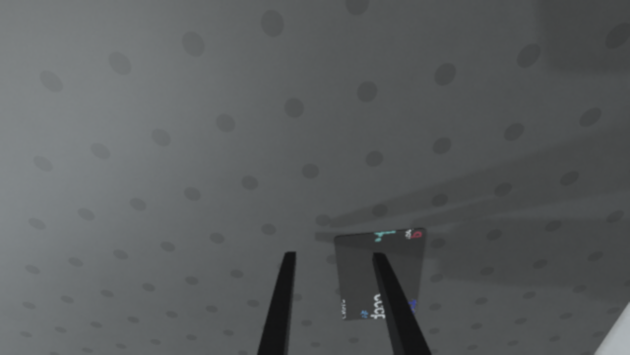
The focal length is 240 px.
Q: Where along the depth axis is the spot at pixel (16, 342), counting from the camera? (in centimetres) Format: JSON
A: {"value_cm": 20.3}
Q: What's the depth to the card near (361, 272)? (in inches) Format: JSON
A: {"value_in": 6.2}
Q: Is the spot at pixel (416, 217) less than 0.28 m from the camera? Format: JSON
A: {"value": true}
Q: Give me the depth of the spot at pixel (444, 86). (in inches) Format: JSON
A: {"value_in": 4.0}
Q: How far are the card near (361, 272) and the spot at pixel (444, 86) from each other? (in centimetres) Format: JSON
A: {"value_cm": 11.8}
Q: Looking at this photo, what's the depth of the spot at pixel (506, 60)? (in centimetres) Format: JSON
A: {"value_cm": 9.8}
